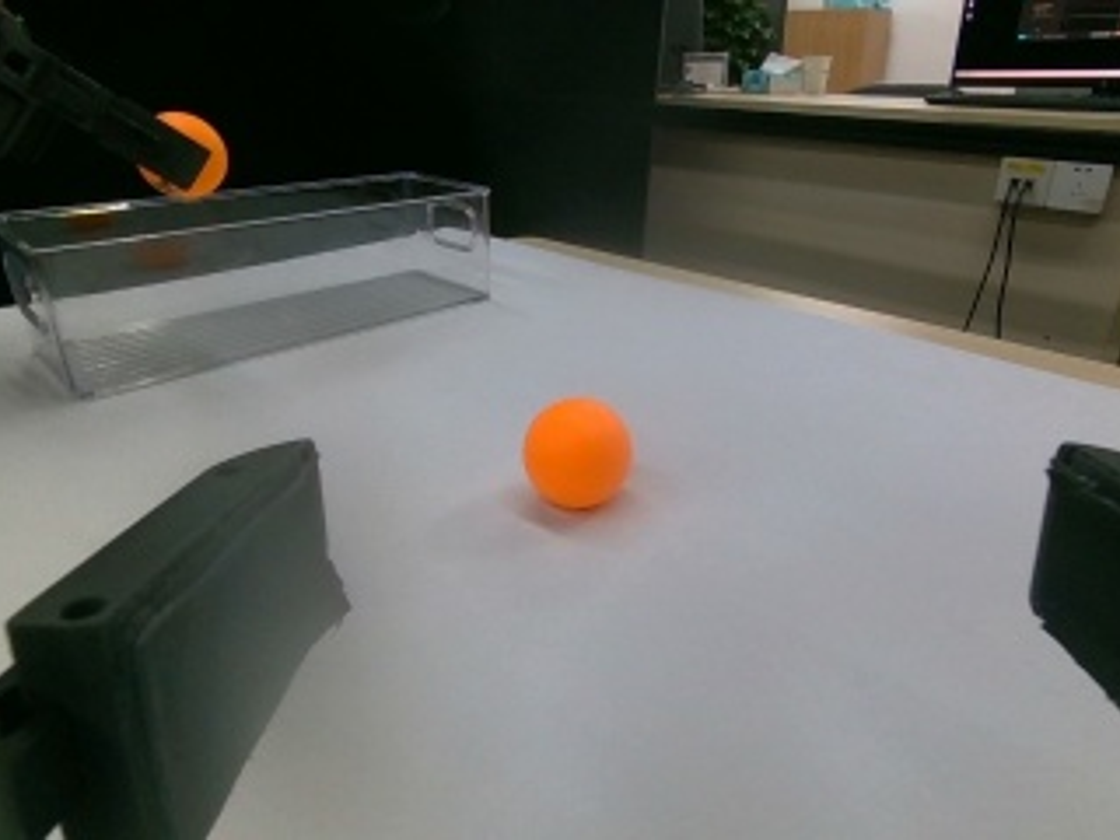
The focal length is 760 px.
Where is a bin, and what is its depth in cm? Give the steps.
Position in the image: (243, 292)
Opposite edges: (17, 308), (487, 260)
Apparent span = √((487 - 17)² + (308 - 260)²) = 472 px
True span ≈ 25.4 cm
Distance = focal length · true span / apparent span = 760 · 25.4 / 472 = 40.9 cm
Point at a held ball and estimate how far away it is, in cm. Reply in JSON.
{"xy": [211, 162], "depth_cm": 36.5}
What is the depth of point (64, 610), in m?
0.057
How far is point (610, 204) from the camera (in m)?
1.179
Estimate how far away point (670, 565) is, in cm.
25.1
